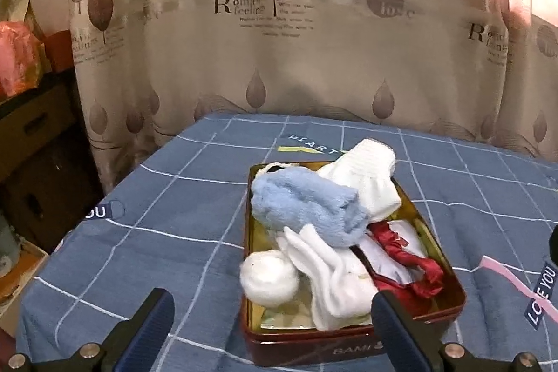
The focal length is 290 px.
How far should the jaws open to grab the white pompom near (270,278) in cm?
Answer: I'd put it at 4.0 cm.
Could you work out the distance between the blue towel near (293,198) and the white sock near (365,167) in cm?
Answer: 8.4 cm or so.
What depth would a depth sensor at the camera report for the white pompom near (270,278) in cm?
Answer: Maybe 19.3 cm.
